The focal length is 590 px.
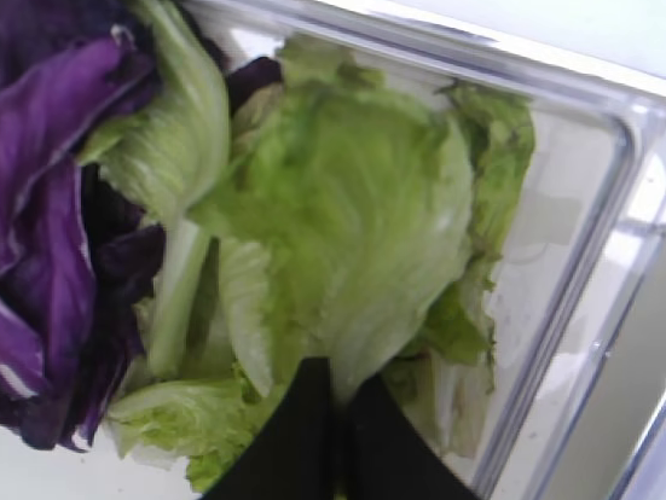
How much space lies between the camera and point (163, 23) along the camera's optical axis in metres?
0.128

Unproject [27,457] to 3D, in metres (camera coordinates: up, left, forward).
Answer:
(-0.069, 0.101, 0.199)

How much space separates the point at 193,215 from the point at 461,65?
0.065 meters

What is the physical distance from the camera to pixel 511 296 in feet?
0.518

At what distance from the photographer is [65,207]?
0.434 feet

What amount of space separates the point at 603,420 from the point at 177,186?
12.9 centimetres

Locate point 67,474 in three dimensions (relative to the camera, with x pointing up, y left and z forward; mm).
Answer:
(-74, 88, 199)

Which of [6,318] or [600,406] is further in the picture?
[600,406]

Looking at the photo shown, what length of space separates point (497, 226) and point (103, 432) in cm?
13.9

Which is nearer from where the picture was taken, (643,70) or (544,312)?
(643,70)

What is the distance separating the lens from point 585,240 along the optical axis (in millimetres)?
150

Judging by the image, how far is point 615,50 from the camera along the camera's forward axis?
0.136 metres

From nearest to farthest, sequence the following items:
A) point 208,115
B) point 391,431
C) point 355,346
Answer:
point 391,431 < point 355,346 < point 208,115

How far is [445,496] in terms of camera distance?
72 millimetres

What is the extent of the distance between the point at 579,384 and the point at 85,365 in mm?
128

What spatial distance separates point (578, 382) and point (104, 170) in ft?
0.435

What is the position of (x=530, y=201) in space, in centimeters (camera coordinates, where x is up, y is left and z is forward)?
(1.2, -5.0, 14.9)

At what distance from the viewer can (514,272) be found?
156 mm

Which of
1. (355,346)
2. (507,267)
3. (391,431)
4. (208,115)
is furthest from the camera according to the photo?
(507,267)

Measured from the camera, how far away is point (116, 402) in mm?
154

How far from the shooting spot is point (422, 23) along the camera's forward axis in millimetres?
127

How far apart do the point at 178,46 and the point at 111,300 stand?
61mm
